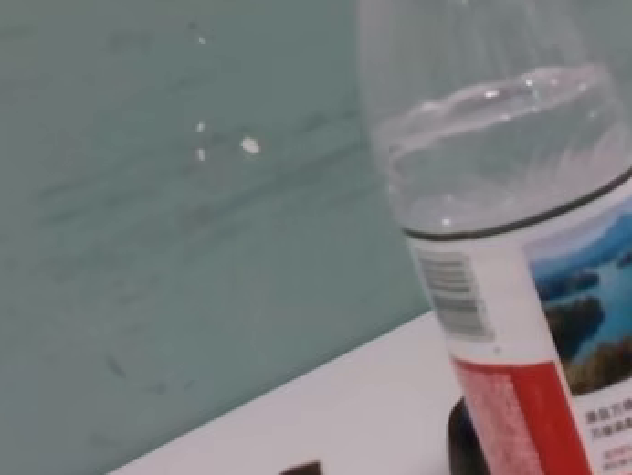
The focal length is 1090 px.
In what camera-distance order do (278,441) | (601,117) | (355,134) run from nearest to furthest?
(601,117), (278,441), (355,134)

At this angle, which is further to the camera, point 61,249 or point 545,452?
point 61,249

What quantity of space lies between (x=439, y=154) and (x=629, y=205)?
0.047m

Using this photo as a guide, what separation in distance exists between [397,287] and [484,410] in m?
0.312

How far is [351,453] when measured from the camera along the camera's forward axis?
47.6 centimetres

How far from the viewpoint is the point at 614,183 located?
26.7 centimetres

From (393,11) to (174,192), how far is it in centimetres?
28.7

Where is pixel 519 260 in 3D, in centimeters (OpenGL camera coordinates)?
(4.9, -0.6, -26.6)

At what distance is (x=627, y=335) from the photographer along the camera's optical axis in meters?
0.272

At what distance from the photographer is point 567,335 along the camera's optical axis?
27.0 cm

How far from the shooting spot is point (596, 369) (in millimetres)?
272

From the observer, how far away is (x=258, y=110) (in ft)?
1.839

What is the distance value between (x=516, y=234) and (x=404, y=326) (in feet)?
1.118

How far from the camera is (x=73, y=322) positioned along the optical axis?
0.529m

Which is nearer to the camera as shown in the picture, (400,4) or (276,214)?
(400,4)

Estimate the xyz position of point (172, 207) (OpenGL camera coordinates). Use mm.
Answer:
(-72, 15, -545)

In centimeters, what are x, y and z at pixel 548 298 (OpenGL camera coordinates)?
(5.6, -1.5, -26.8)

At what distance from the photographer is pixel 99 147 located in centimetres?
52.7

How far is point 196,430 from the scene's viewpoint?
55.8cm

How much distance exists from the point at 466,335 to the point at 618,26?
0.419 m

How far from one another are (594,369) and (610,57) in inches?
16.41

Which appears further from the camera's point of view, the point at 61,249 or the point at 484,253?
the point at 61,249

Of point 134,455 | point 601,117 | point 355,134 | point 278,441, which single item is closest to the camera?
point 601,117
